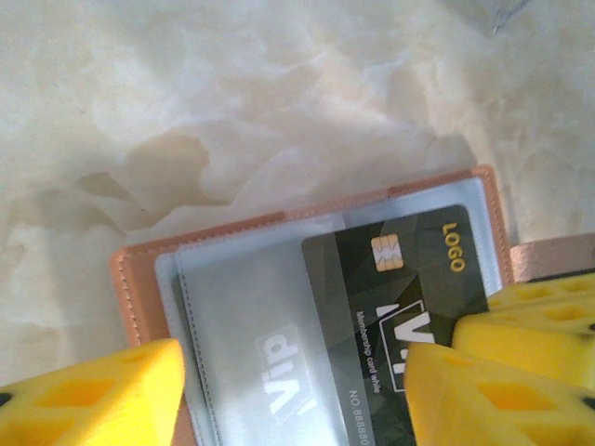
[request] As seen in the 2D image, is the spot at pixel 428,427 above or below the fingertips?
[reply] The spot at pixel 428,427 appears below the fingertips in the 2D image.
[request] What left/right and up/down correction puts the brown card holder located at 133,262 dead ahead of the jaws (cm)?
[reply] The move is 5.0 centimeters left and 1.2 centimeters up.
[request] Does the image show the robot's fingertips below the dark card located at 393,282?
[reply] Yes.
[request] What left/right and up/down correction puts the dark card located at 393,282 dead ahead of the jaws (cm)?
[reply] The move is 3.3 centimeters right and 0.2 centimeters up.
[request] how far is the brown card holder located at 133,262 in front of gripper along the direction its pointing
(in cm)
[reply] I'd say 2.7 centimeters.
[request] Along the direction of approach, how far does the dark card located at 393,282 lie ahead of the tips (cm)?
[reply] 3.1 centimeters.
